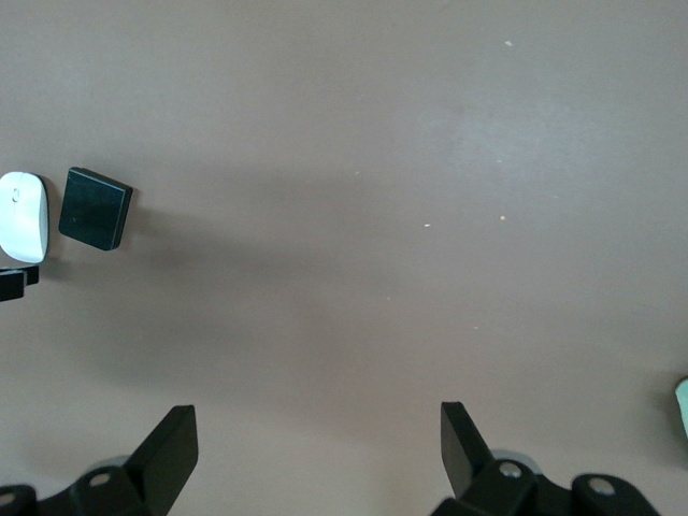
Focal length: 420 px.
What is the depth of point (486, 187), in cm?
45.6
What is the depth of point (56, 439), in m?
0.60
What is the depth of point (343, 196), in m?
0.47
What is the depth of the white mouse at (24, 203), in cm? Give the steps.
Actual span ≈ 11.1 cm
Endpoints: (24, 172), (24, 260)
Span in the image = 260 - 172 = 88 px
Depth = focal length × actual span / span in the image = 420 × 11.1 / 88 = 53.0 cm
